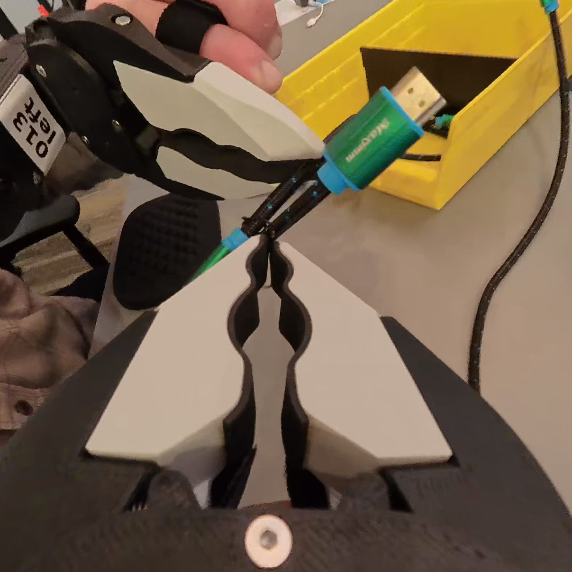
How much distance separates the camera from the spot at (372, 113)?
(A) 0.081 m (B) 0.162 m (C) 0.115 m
C
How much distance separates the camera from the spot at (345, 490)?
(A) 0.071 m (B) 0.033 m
A
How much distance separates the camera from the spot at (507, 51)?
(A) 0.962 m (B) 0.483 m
B
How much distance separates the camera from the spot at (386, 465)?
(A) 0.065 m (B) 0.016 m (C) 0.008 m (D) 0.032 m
A
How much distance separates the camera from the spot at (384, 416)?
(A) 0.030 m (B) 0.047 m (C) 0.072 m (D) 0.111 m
C
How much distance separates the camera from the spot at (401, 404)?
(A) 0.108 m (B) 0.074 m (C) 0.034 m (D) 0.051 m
B
